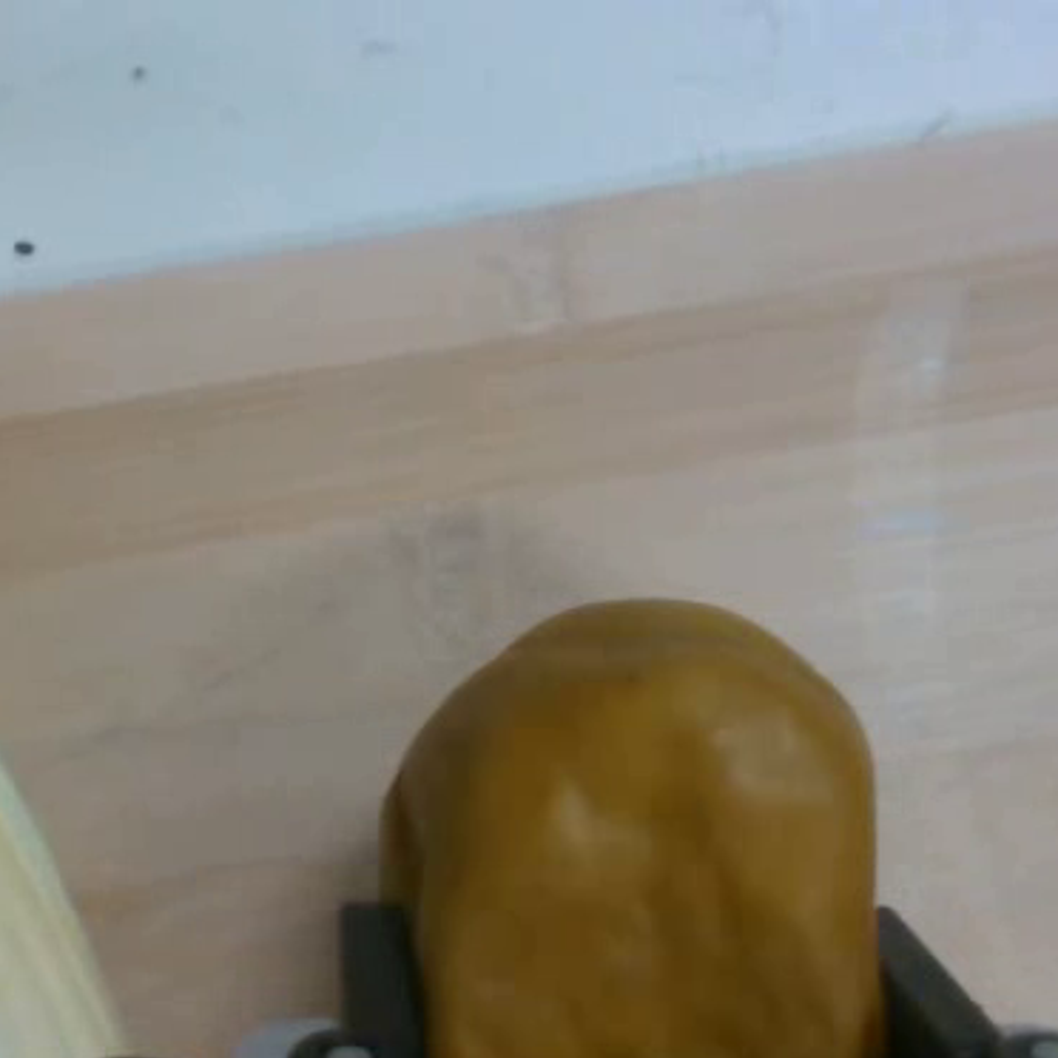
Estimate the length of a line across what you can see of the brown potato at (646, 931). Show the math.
Physical span ≈ 4.1 cm
Endpoints: (412, 941), (873, 923)
Apparent span = √((873 − 412)² + (941 − 923)²) = 461 px
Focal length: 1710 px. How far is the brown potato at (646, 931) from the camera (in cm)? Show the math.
Depth = focal length × physical span ÷ apparent span = 1710 × 4.1 ÷ 461 = 15.2 cm
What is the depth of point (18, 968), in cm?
20.9
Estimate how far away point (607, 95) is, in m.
0.269
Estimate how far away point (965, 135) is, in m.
0.264
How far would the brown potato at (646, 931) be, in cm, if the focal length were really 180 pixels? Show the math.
Depth = focal length × physical span ÷ apparent span = 180 × 4.1 ÷ 461 = 1.6 cm
